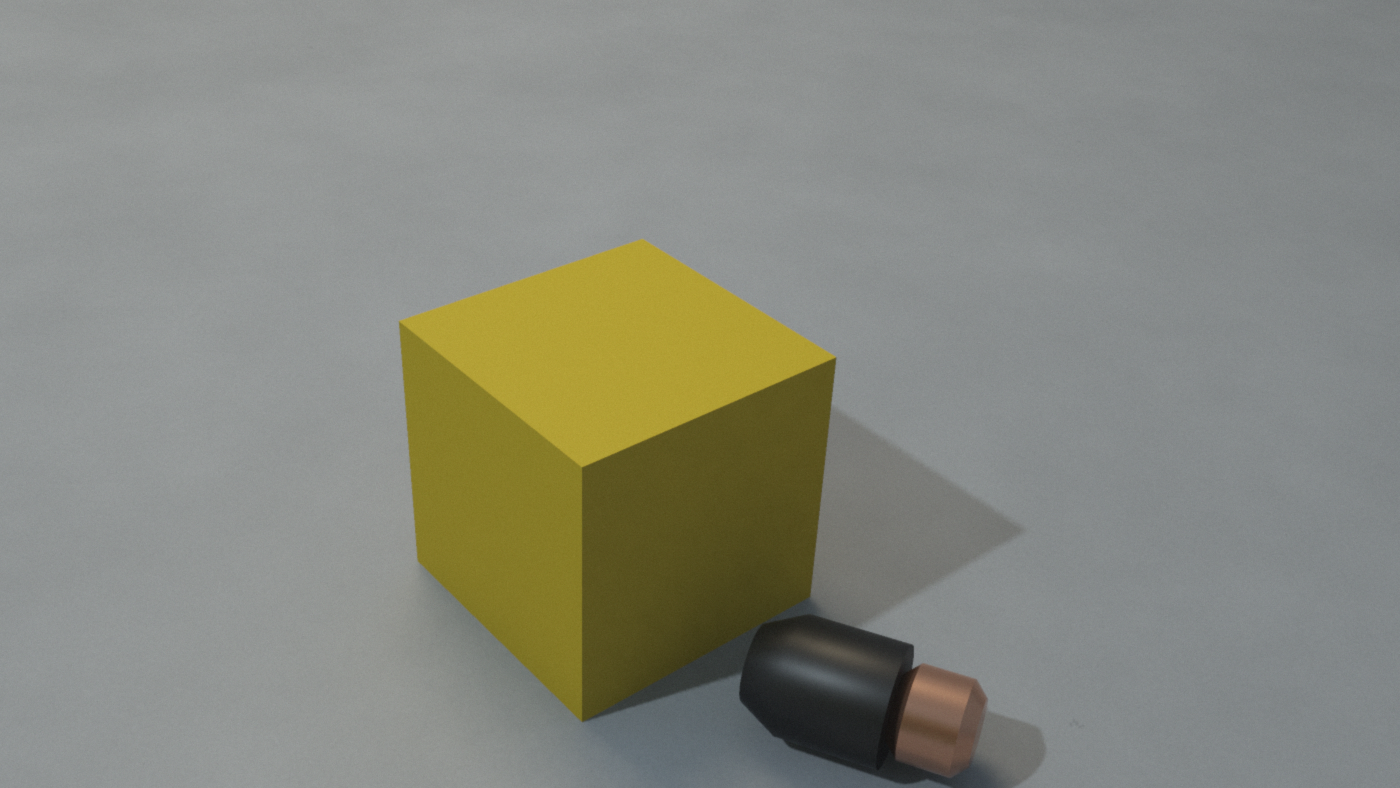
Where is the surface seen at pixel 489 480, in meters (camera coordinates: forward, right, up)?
(0.252, -0.036, -0.015)

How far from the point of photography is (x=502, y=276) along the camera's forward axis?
386 mm

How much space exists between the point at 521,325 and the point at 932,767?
0.101 m

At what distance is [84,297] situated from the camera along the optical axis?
0.367m

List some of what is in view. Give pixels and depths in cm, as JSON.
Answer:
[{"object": "plug", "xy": [860, 696], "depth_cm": 23.8}]

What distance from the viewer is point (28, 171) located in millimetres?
425

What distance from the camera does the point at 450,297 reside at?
0.375m

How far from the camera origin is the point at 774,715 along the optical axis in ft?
0.797

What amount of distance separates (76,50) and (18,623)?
0.974 ft

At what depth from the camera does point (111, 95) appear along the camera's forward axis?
0.474 meters

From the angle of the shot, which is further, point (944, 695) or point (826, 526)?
point (826, 526)

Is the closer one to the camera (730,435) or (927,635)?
(730,435)

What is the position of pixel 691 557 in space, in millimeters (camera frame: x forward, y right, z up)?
(254, -1, -28)

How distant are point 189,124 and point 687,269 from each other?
24.3 cm

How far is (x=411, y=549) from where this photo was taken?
0.957ft

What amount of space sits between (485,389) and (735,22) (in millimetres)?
347

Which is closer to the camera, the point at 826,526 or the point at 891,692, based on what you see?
the point at 891,692

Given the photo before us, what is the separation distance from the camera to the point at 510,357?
0.823ft
